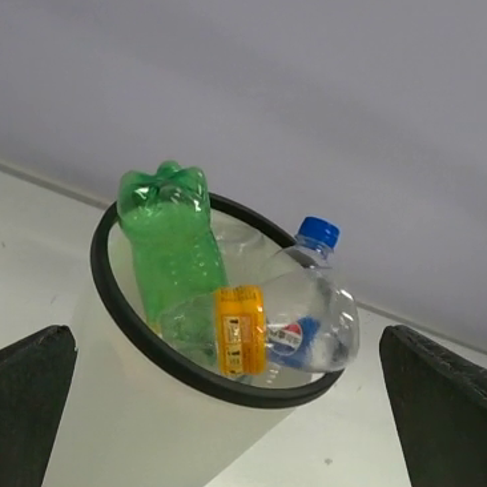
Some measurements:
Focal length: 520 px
What's the green bottle's width?
5.1 cm
real length of the green bottle?
8.0 cm
